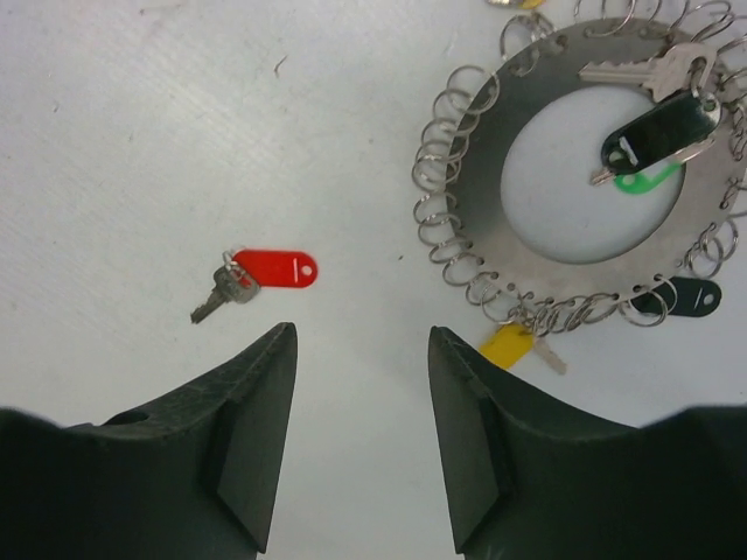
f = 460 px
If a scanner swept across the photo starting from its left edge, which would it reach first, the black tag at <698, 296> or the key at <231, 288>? The key.
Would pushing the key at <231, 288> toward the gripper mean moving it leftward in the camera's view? No.
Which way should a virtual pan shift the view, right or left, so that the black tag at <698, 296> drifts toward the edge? Left.
